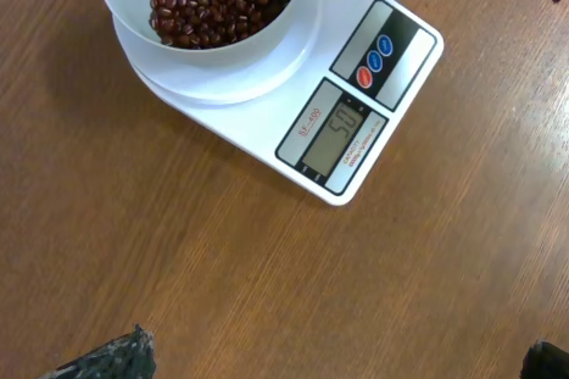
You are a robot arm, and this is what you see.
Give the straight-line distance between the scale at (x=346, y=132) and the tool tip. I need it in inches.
8.2 inches
